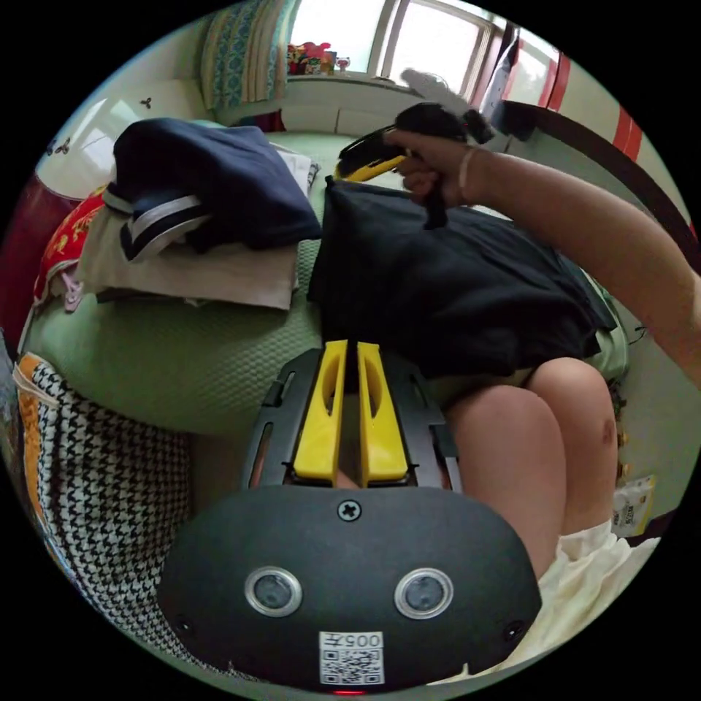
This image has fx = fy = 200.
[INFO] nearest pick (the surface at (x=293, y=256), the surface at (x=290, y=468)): The surface at (x=290, y=468).
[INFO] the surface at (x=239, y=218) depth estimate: 16 cm.
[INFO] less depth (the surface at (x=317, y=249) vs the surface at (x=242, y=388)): The surface at (x=242, y=388).
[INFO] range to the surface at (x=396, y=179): 46 cm.
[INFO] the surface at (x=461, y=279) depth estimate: 28 cm.
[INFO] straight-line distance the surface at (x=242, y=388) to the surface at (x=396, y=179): 65 cm.
